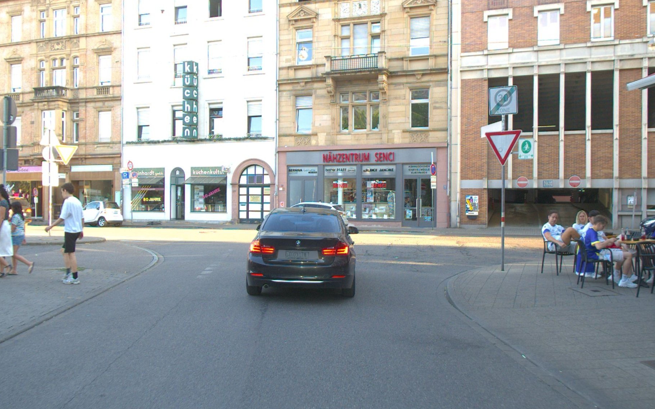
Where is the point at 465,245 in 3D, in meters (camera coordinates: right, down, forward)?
(4.67, 1.32, 19.78)

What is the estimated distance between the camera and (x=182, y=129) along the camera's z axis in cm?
3969

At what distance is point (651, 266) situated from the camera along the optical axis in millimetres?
8969

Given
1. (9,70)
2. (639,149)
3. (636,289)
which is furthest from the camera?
(9,70)

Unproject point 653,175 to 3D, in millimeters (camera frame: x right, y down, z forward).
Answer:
(16645, -1411, 29750)

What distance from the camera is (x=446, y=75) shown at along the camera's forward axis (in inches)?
1302

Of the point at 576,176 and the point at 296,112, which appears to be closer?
the point at 576,176

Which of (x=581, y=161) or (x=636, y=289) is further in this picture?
(x=581, y=161)

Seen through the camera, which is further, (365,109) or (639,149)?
(365,109)

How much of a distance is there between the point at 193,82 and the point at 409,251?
79.7 ft

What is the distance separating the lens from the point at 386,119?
34.2 metres

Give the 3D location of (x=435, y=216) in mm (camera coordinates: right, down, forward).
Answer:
(6122, 658, 33225)

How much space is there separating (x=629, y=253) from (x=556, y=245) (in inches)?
81.6

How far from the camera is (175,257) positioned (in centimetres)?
1691

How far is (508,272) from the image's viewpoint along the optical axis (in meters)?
12.4

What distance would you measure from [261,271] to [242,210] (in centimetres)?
2926

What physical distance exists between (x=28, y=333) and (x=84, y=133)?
123 ft

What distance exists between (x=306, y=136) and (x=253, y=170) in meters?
4.20

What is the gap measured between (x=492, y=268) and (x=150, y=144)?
102 feet

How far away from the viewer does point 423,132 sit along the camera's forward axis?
33504mm

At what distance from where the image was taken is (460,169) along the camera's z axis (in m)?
32.8

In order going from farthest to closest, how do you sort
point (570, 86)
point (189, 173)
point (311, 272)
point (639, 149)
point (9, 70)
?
point (9, 70), point (189, 173), point (570, 86), point (639, 149), point (311, 272)

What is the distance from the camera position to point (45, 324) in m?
7.87
